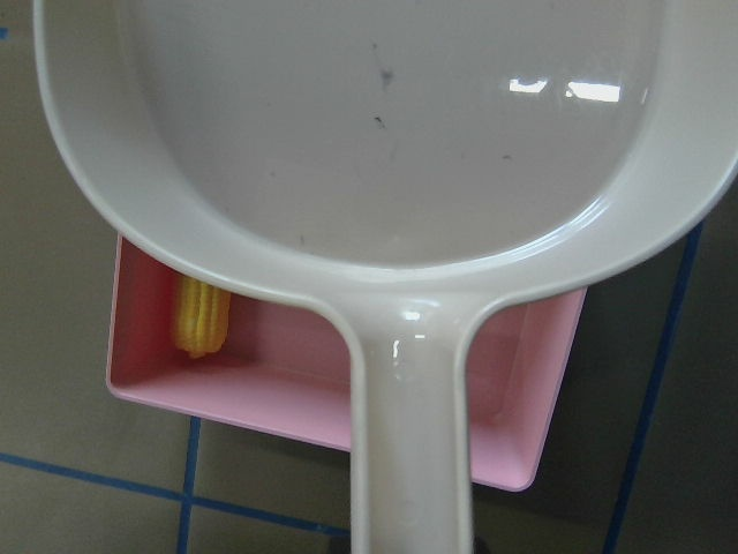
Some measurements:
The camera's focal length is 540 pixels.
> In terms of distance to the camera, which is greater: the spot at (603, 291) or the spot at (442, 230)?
the spot at (603, 291)
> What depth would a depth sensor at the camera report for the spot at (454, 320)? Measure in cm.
13.0 centimetres
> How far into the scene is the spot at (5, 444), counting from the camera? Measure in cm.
54.1 centimetres
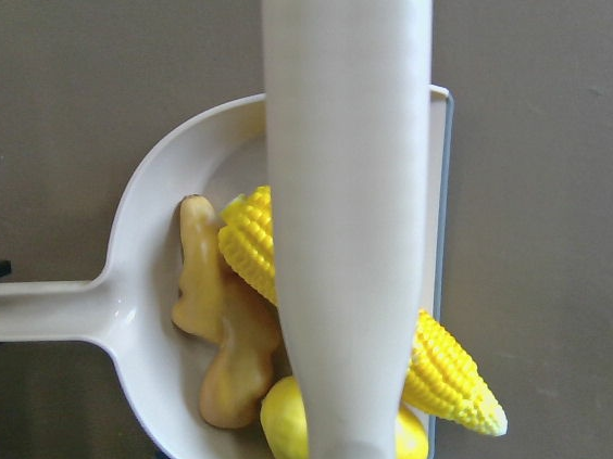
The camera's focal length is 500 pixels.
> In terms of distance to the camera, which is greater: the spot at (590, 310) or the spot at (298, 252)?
the spot at (590, 310)
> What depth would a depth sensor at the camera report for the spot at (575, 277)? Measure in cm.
29.0 centimetres
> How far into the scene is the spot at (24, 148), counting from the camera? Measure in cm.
31.2 centimetres
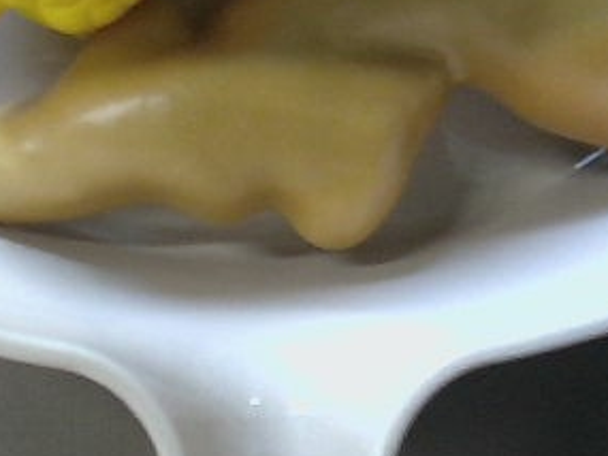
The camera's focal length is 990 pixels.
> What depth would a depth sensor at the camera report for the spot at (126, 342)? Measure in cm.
14.3 centimetres
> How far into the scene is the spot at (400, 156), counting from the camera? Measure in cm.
16.6 centimetres
